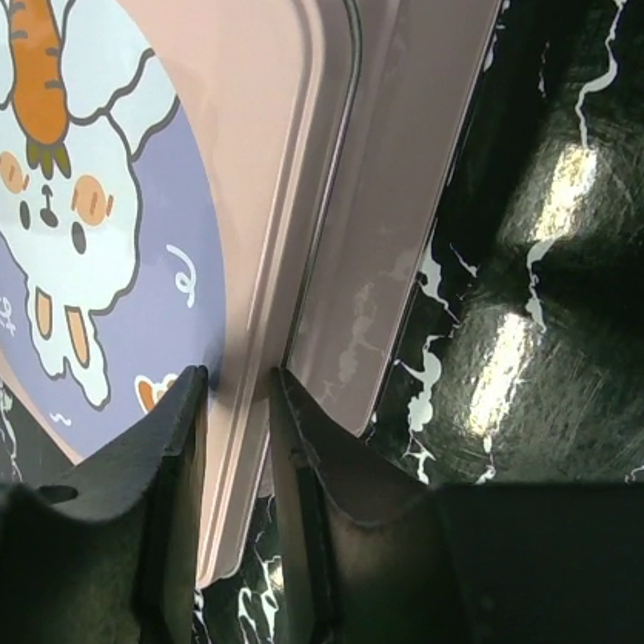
### Need the left-right offset of the lid seen at (139, 88) wrt the fingertips. I need it in millimeters.
23 mm to the left

